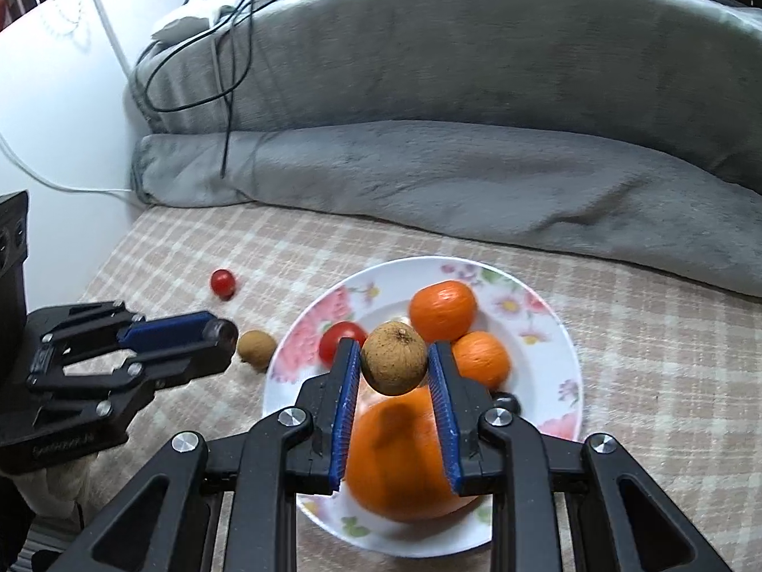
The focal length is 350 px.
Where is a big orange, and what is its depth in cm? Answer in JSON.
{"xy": [396, 466], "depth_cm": 12.3}
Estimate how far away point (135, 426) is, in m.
0.218
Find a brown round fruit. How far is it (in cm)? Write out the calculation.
Position in the image: (394, 357)
Endpoints: (394, 320), (394, 396)
Apparent span = 396 − 320 = 76 px
True span ≈ 2.7 cm
Distance from the camera = focal length × true span / apparent span = 350 × 2.7 / 76 = 12.4 cm
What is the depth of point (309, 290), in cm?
28.5
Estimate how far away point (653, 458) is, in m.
0.141
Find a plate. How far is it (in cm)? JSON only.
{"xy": [553, 357], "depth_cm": 17.6}
